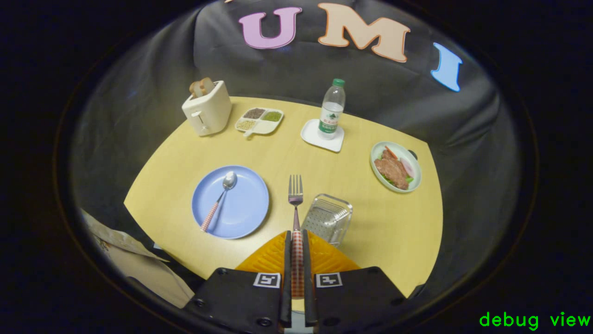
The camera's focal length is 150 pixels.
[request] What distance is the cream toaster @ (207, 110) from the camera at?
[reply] 0.394m
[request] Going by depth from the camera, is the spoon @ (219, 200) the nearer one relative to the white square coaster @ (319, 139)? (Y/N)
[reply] Y
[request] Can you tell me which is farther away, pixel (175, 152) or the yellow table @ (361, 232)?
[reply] pixel (175, 152)
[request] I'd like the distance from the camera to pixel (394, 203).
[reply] 0.370m
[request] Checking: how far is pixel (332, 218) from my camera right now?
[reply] 0.335m
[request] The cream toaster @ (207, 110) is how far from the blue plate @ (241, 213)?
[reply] 0.392m
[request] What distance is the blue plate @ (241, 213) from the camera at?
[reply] 0.340m
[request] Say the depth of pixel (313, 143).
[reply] 0.480m
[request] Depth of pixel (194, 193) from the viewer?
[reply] 0.326m
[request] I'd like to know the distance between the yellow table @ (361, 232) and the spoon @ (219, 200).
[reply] 0.363m
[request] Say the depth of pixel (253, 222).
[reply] 0.318m
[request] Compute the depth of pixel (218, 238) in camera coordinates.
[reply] 0.304m
